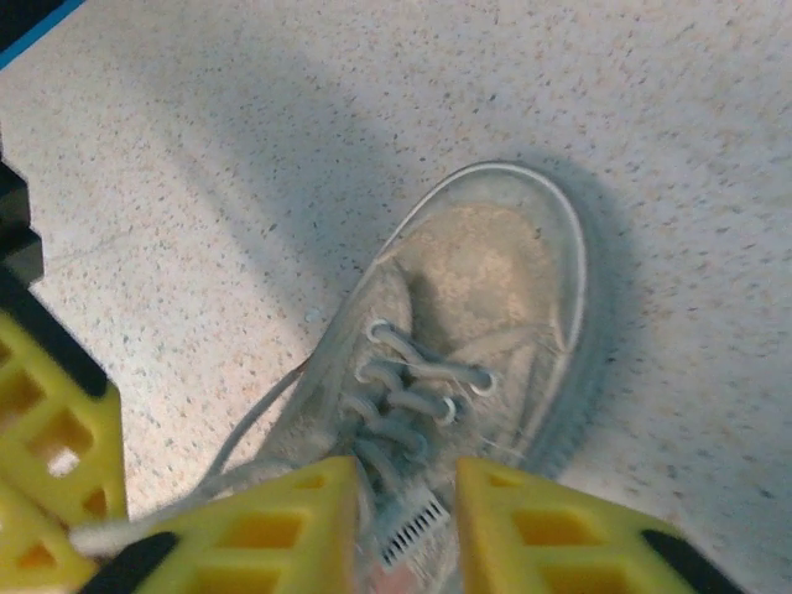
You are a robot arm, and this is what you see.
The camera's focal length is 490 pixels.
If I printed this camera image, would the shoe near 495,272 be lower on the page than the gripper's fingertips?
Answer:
Nope.
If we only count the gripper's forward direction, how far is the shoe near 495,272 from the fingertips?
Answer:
The shoe near 495,272 is 94 mm ahead.
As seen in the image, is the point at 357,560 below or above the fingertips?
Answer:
The point at 357,560 appears below the fingertips in the image.
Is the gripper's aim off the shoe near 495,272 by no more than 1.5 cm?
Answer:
nope
